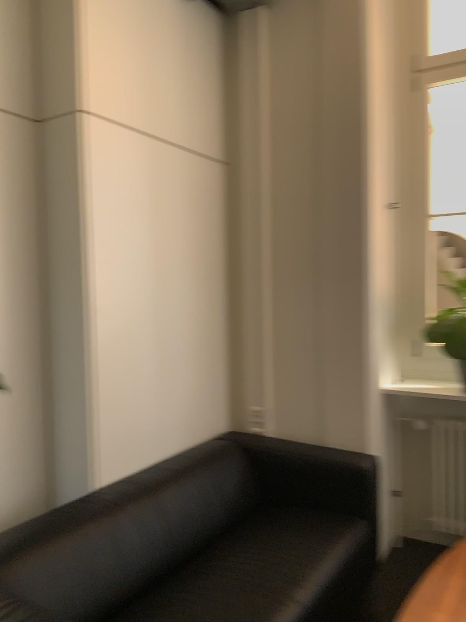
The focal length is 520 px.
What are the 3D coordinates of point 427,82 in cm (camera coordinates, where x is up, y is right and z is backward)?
(126, 107, -288)

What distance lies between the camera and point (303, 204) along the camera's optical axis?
2.73m

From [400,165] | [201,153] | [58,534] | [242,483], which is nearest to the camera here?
[58,534]

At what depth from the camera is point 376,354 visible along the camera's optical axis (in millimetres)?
2594

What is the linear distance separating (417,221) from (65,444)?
2.20 metres

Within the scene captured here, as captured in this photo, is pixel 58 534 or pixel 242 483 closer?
pixel 58 534

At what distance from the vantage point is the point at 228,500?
7.72ft

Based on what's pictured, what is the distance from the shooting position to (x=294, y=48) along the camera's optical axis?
2717mm

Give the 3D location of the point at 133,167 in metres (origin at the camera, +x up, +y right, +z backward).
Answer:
(0.62, -0.44, -2.27)

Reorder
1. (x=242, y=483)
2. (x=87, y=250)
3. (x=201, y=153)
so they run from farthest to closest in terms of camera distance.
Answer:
(x=201, y=153) > (x=242, y=483) > (x=87, y=250)

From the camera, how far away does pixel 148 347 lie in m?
2.36

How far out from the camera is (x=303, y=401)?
279 centimetres

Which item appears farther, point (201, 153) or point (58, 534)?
point (201, 153)

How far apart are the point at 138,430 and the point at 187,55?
1.84 metres

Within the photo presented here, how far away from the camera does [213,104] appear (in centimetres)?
281

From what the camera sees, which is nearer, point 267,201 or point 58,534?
point 58,534

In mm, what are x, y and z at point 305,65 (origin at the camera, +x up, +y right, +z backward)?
(1264, 373, -2686)

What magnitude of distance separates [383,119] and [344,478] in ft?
5.94

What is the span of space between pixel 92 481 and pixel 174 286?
3.14 feet

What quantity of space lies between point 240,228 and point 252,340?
63 centimetres

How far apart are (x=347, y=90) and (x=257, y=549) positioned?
215cm

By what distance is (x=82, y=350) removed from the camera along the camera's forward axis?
2.06 metres

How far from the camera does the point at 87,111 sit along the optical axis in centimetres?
204
